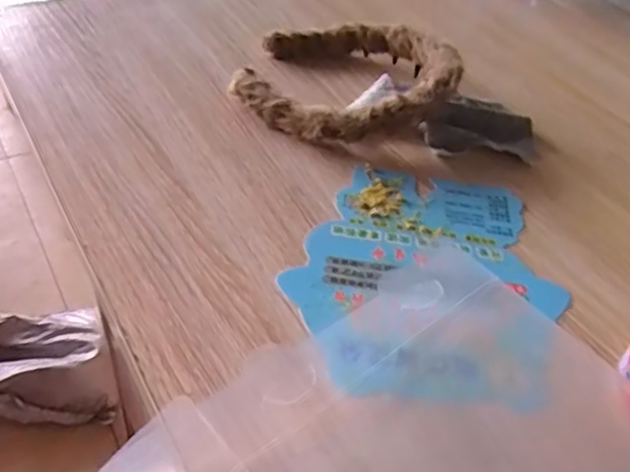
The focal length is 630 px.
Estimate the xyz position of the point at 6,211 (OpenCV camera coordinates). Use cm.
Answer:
(-68.6, -5.4, 140.4)

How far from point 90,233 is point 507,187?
27.0cm

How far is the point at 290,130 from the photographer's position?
0.441 m

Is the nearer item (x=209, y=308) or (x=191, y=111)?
(x=209, y=308)

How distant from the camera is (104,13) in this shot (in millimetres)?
558

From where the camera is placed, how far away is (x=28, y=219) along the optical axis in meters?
1.364

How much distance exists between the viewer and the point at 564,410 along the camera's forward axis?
307 millimetres

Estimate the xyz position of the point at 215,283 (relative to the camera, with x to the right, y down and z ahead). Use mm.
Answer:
(-54, 26, 343)

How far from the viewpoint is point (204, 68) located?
50.3 cm

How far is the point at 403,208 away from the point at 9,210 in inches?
49.08

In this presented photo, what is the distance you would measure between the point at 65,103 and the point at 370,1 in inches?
12.89

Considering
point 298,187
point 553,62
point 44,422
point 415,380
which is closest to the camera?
point 415,380

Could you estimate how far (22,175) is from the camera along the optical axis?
152.7 centimetres

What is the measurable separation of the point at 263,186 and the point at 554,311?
191mm

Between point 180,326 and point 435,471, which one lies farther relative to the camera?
point 180,326

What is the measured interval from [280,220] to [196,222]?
0.050 meters

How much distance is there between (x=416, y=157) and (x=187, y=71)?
19.5 cm

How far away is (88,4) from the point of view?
570 mm

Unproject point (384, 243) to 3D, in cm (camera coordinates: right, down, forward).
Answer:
(4.2, 0.5, 37.8)

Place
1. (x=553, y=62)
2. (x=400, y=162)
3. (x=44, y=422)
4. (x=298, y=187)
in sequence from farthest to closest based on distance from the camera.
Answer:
1. (x=44, y=422)
2. (x=553, y=62)
3. (x=400, y=162)
4. (x=298, y=187)

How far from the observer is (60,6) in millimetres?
551

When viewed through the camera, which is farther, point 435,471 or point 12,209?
point 12,209

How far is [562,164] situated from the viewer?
0.455 m
